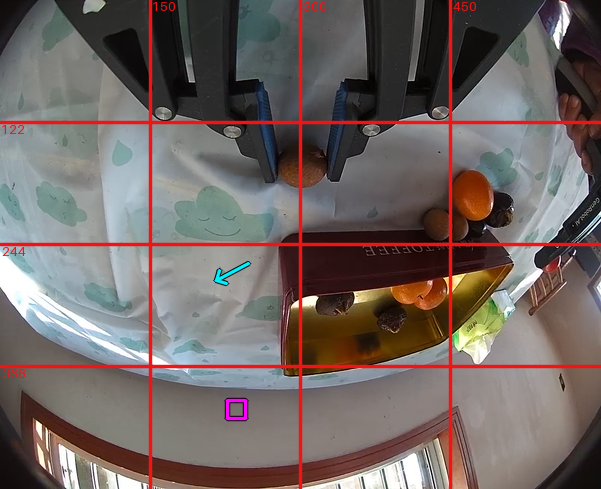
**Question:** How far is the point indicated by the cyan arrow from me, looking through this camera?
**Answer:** 18.1 centimeters

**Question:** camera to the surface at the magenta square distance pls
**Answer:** 45.9 centimeters

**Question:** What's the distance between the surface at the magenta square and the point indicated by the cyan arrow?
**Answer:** 51.7 centimeters

